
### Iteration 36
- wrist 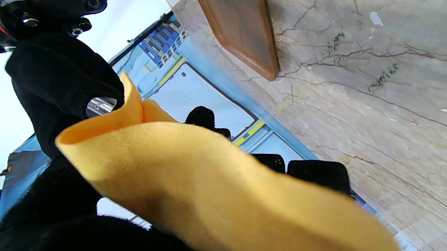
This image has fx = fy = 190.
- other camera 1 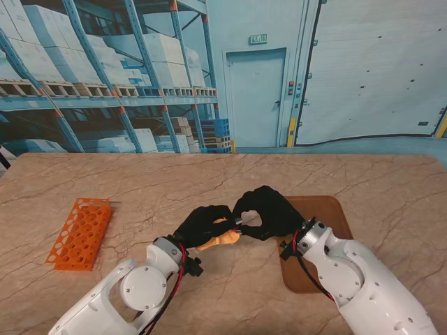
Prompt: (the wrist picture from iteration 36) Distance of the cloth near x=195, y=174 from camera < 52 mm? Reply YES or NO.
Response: NO


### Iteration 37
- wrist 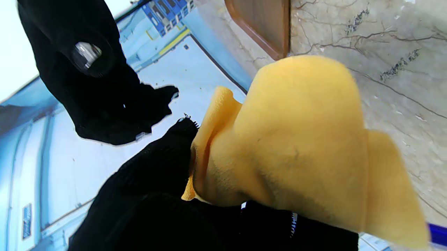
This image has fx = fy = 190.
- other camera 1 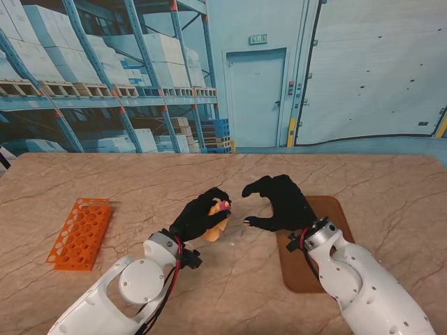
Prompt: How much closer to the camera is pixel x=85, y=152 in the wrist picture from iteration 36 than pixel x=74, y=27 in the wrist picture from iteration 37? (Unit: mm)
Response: 60 mm

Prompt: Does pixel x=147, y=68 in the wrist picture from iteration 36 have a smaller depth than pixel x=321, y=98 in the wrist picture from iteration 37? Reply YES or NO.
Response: NO

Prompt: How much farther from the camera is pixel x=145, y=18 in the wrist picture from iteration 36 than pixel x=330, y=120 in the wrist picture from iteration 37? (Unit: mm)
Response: 903 mm

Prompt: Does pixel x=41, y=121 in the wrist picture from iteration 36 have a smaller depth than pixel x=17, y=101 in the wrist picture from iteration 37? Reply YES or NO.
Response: YES

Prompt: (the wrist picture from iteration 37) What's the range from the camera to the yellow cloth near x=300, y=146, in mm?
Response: 73 mm

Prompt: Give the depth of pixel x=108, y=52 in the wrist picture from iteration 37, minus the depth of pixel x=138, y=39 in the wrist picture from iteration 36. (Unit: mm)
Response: -898 mm

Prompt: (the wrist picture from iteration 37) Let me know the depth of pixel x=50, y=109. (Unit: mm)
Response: 843 mm

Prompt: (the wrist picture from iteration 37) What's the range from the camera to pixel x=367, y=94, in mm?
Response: 210 mm

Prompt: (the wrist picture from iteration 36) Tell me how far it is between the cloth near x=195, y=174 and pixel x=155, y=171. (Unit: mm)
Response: 15 mm

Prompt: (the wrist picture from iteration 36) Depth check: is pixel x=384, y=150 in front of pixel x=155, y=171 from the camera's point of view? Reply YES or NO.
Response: NO

